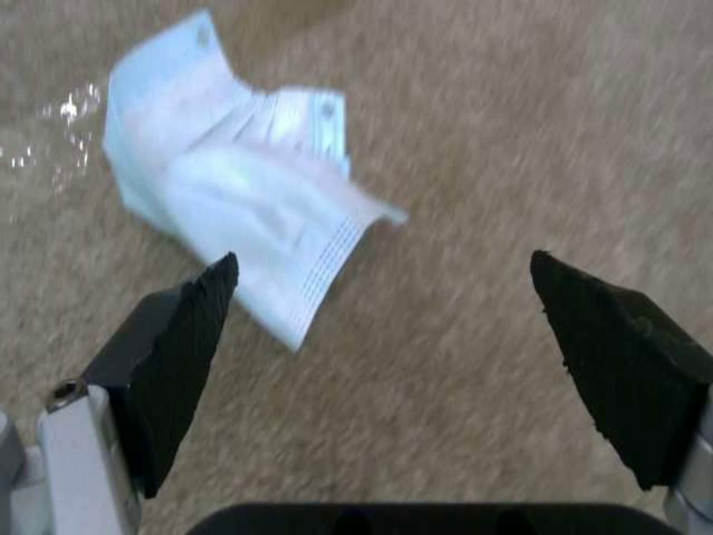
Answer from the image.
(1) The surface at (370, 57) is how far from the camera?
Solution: That's 9.1 in.
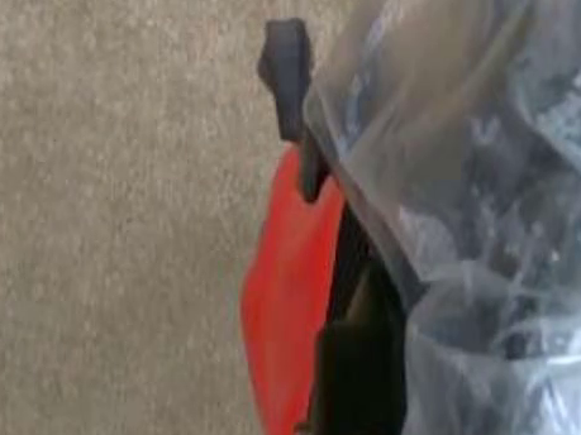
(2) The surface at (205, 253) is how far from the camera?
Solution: That's 18.1 in.
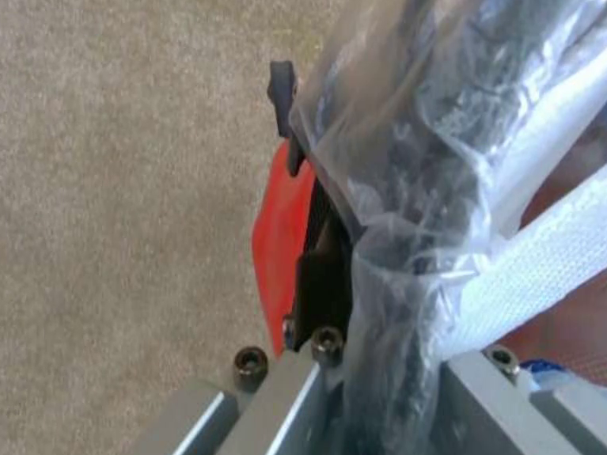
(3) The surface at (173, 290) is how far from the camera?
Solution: That's 17.5 in.
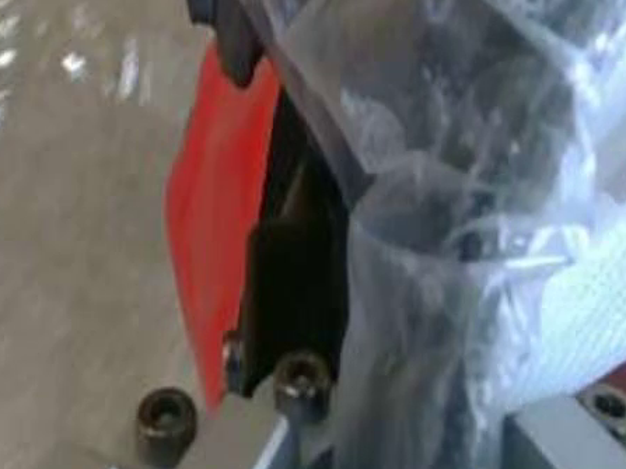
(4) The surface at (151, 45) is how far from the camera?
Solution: That's 18.3 in.
